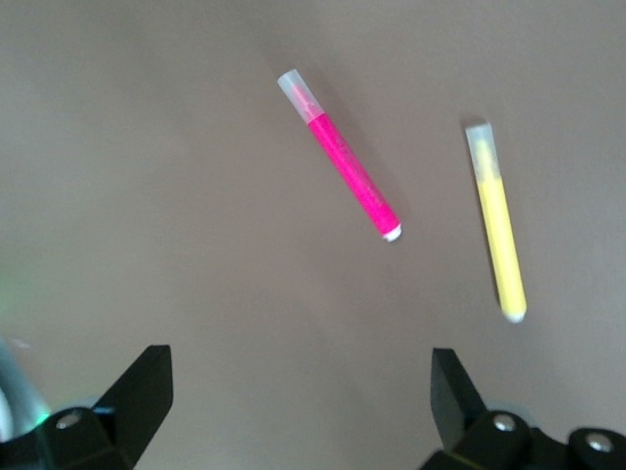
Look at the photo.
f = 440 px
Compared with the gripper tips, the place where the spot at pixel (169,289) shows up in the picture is higher.
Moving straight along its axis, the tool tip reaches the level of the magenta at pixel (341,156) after 5.7 inches.
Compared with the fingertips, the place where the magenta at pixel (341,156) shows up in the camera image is higher.
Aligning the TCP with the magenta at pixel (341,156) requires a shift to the right.
